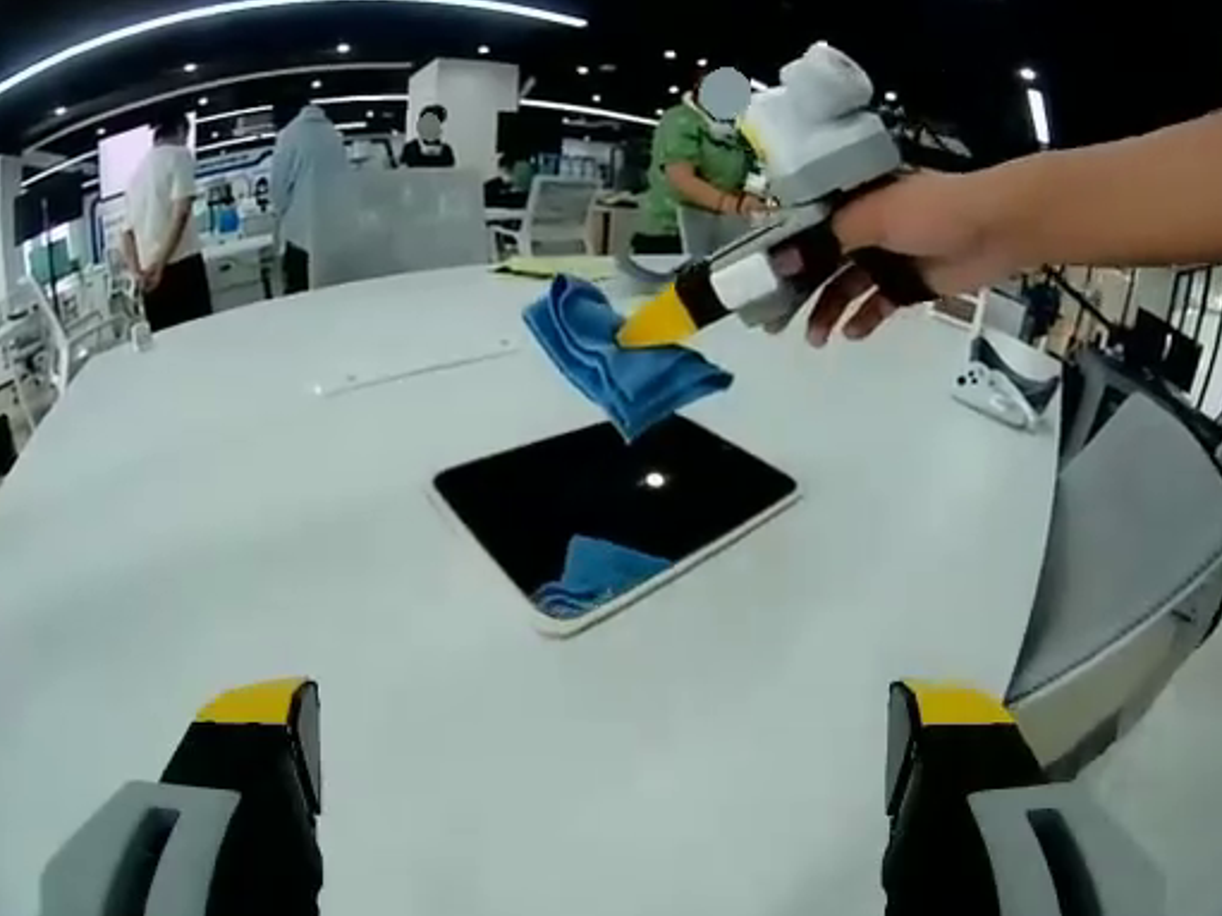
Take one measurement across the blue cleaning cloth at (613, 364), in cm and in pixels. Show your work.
Physical span: about 10.2 cm
Endpoints: (526, 308), (679, 407)
Span in pixels = sqrt((679 - 526)^2 + (407 - 308)^2) = 182 px
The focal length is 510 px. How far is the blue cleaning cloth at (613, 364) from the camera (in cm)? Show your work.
Depth = focal length * physical span / span in pixels = 510 * 10.2 / 182 = 28.6 cm
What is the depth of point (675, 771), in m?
0.180
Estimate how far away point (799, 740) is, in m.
0.191
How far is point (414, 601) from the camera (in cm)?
25.2
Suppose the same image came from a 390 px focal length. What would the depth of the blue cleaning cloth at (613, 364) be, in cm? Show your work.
Depth = focal length * physical span / span in pixels = 390 * 10.2 / 182 = 21.9 cm
